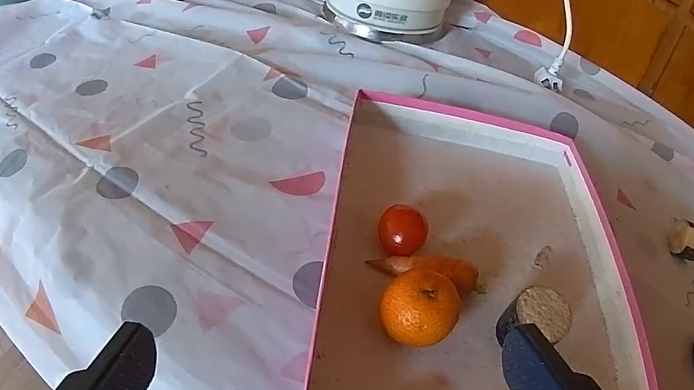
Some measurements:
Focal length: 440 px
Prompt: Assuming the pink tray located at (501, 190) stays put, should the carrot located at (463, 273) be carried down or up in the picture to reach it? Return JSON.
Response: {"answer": "up"}

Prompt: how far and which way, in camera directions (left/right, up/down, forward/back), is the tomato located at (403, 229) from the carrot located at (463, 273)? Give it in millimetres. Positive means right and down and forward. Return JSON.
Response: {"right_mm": -30, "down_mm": -23, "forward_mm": 17}

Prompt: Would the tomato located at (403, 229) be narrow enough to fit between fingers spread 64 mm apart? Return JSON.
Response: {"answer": true}

